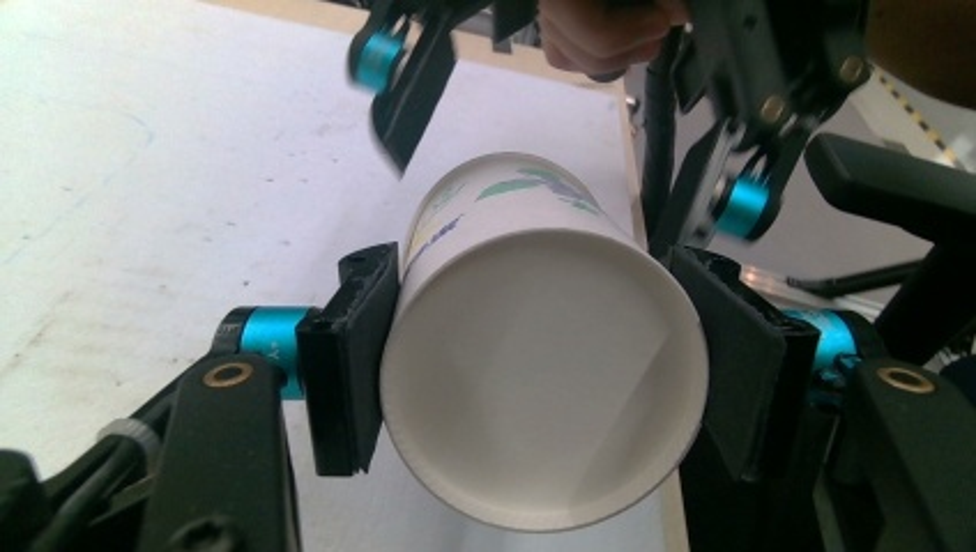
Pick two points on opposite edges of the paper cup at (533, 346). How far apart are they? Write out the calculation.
Physical span: about 5.3 cm
Endpoints: (410, 466), (636, 247)
Span in the image = sqrt((636 - 410)^2 + (466 - 247)^2) = 315 px
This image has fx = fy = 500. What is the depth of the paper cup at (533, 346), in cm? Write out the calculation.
Depth = focal length * physical span / span in the image = 500 * 5.3 / 315 = 8.4 cm
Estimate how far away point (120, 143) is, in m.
0.294
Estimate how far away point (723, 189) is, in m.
0.127
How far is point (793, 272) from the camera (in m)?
1.252
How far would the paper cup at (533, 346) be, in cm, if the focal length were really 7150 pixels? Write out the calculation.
Depth = focal length * physical span / span in the image = 7150 * 5.3 / 315 = 120.3 cm
